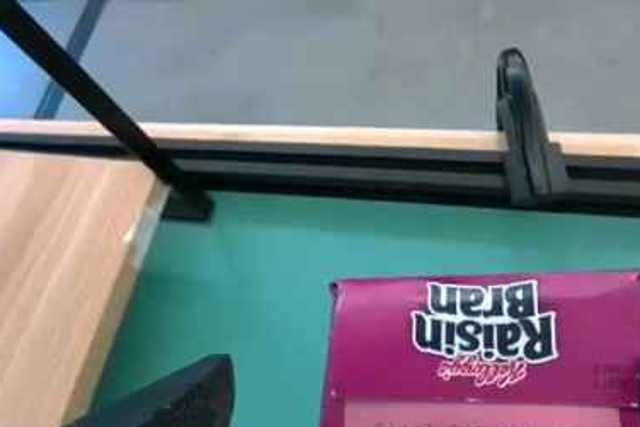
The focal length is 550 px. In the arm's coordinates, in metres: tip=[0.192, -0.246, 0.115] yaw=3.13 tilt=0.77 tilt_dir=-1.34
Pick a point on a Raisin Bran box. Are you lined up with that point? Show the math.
Raisin Bran box: pixel (485, 373)
Where the gripper would land if lowered straight down: (454, 387)
Gap right in the image ≈ 0.006 m
Gap up in the image ≈ 0.001 m
Image right, in the arm's axes = (cos(yaw), sin(yaw)) = (cos(3.13), sin(3.13)) = (-1.000, 0.012)
Image up, in the arm's axes = (-sin(yaw), cos(yaw)) = (-0.012, -1.000)
Move = gap right · image right + gap up · image up = 0.006 · (-1.000, 0.012) + 0.001 · (-0.012, -1.000) = (-0.006, -0.001) m
Target = tip + move = (0.192, -0.246) + (-0.006, -0.001) = (0.186, -0.247) m
Length of the move = √((-0.006)² + (-0.001)²) = 0.006 m
Lined up (within 0.02 m)? 0.006 < 0.02, so yes
